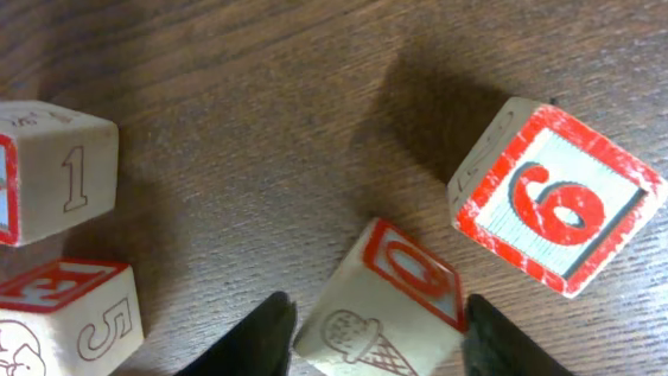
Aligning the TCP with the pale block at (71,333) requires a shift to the left.
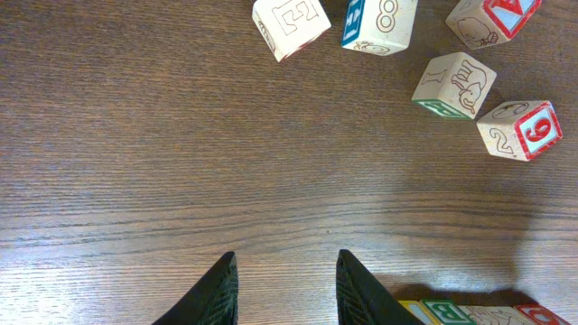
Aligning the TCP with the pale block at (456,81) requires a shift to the right.
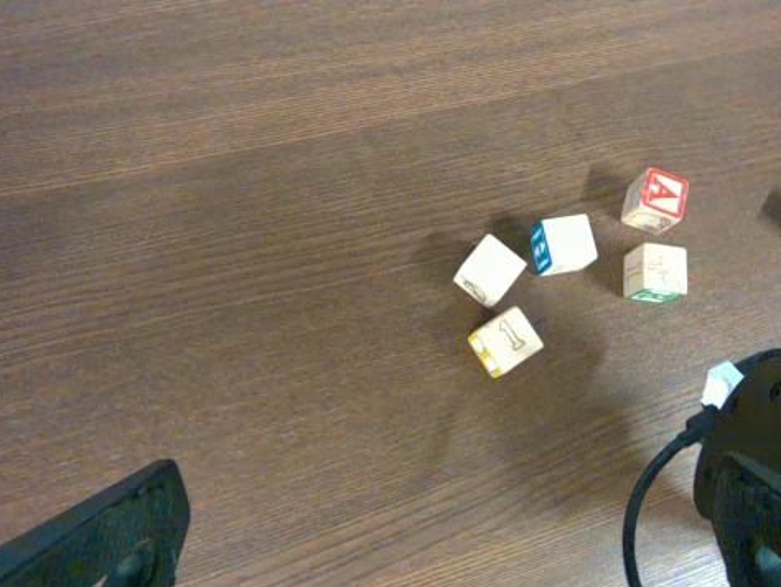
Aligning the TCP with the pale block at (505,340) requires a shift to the right.
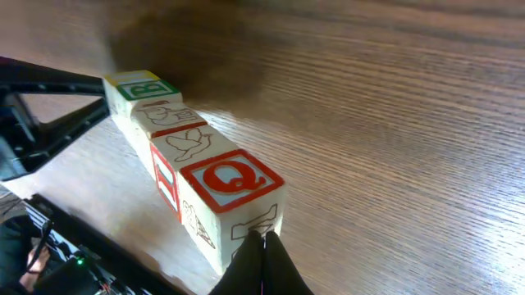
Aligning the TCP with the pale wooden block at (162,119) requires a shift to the left.
